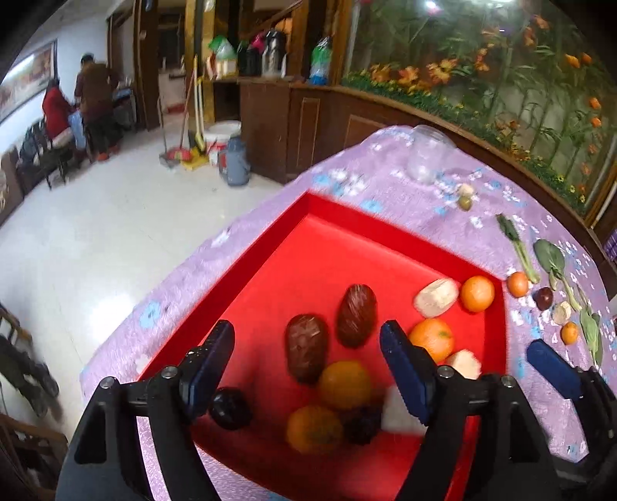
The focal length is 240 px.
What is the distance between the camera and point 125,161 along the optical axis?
73.38 inches

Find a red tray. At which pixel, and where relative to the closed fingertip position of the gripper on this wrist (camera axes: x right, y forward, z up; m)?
[347, 246], offset (0.040, 0.106, 0.048)

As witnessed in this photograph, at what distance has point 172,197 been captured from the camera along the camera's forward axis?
4.806 feet

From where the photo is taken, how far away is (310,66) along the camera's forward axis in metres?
1.072

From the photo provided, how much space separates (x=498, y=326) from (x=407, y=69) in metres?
1.335

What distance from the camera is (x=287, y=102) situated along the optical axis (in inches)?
46.04

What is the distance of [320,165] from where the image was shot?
0.343 m

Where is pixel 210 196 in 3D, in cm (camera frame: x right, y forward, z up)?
(-66.8, 149.3, 43.3)

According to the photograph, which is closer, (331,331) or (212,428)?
(212,428)

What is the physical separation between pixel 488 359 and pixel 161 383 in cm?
23.8

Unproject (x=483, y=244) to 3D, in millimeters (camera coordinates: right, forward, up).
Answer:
(253, 273, 22)

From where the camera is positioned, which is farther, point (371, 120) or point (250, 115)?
point (250, 115)

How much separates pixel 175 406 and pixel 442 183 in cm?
47.2

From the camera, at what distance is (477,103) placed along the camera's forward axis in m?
0.810

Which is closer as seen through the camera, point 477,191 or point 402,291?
point 402,291

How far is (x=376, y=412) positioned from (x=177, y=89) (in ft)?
14.595

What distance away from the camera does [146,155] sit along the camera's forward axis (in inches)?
75.92

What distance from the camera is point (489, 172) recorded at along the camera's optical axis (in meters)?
0.476
